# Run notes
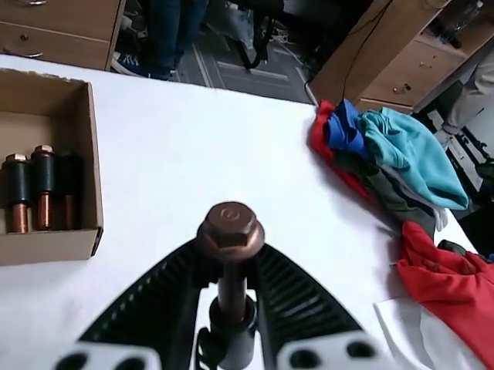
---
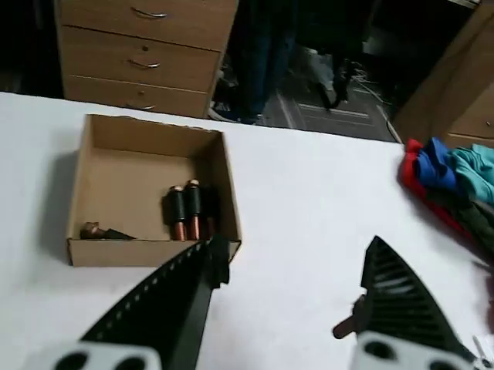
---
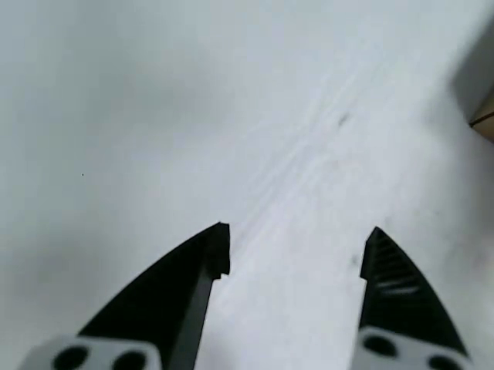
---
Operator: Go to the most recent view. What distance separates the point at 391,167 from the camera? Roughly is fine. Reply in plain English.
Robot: Maybe 27cm.
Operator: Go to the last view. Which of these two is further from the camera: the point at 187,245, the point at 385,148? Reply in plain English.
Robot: The point at 385,148.
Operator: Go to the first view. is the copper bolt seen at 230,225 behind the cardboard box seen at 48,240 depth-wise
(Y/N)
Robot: N
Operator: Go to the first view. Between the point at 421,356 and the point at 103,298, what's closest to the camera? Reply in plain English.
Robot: That would be the point at 103,298.
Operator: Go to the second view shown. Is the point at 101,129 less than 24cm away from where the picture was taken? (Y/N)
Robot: N
